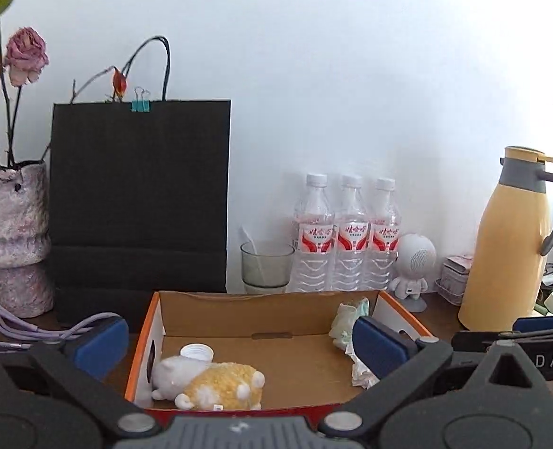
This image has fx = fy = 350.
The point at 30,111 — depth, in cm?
46.3 centimetres
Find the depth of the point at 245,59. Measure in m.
0.521 metres
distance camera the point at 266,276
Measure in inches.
21.0 inches
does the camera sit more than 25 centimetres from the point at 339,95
Yes
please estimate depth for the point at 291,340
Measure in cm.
48.8 centimetres
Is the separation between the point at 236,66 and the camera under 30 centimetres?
No
